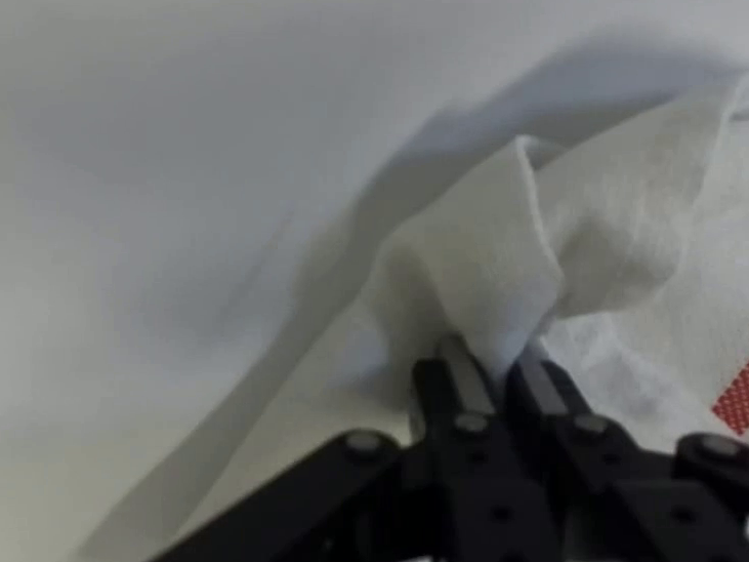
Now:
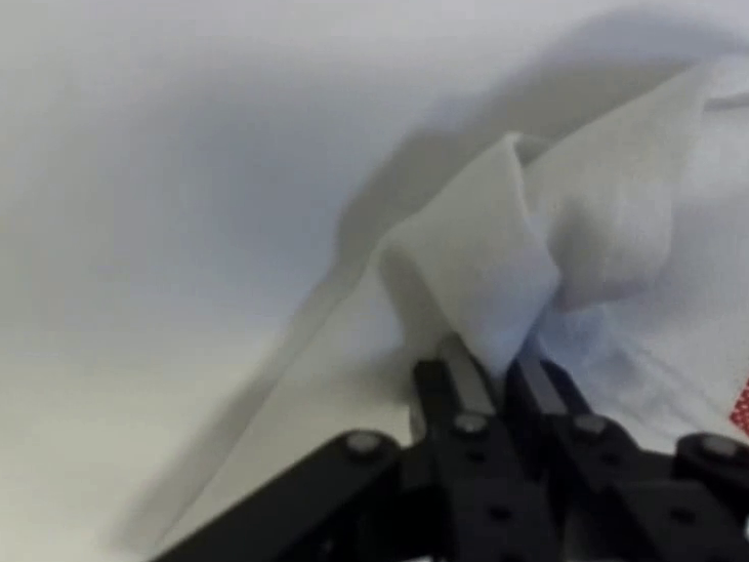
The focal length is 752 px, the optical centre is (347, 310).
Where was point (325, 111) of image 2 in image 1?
out of view
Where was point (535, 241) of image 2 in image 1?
moved
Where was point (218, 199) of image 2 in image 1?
out of view
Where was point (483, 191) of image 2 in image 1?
moved
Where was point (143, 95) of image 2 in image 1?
out of view
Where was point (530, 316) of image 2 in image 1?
moved
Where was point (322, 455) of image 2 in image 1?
on the gripper
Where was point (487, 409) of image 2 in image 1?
on the gripper
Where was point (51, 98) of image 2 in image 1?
out of view
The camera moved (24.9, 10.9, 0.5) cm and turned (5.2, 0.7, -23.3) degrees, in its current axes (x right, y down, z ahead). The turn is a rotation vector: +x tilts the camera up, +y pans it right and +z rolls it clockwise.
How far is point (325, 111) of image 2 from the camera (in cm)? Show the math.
In image 1: out of view, so can't triangulate
Estimated depth ≈ 16.5 cm
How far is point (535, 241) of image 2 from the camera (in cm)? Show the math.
In image 1: it moved, so can't triangulate
Estimated depth ≈ 14.9 cm
